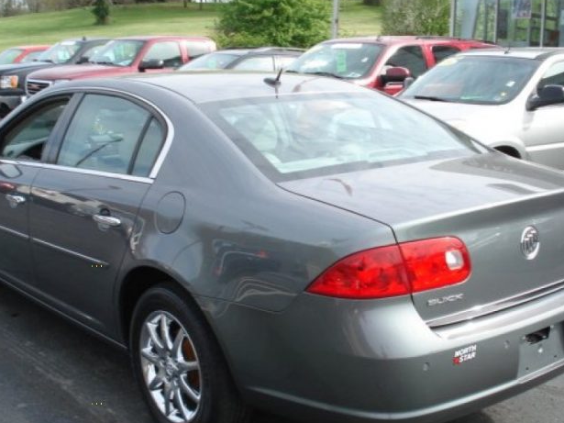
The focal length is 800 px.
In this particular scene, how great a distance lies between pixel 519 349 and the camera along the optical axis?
9.98 feet

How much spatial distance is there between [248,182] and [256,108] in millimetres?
701

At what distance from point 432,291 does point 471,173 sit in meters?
0.86

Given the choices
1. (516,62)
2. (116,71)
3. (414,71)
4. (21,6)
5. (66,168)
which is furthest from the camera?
(21,6)

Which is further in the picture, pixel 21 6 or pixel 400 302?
pixel 21 6

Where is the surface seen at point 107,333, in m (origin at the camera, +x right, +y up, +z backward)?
(-0.86, -0.60, -3.93)

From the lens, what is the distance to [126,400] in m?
3.95

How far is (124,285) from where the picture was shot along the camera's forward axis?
3.69 meters

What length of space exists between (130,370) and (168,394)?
83cm

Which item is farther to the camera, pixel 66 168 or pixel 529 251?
pixel 66 168

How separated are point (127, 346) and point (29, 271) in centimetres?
102

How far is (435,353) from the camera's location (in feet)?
9.21

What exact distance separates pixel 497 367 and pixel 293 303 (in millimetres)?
798

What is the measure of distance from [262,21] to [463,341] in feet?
90.2

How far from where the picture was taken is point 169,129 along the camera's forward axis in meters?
3.73

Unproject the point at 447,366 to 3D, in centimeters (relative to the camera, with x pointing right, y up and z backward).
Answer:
(58, -55, -283)

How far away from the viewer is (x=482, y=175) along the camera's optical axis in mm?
3531

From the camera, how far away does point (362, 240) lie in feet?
9.27

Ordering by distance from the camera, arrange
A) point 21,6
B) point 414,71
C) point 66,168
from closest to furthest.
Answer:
point 66,168 → point 414,71 → point 21,6

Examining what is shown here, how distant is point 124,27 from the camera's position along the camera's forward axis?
59.1 m

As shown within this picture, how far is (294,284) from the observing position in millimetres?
2891

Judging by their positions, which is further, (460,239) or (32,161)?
(32,161)

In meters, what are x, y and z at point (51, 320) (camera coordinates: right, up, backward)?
(-1.45, -0.69, -5.05)
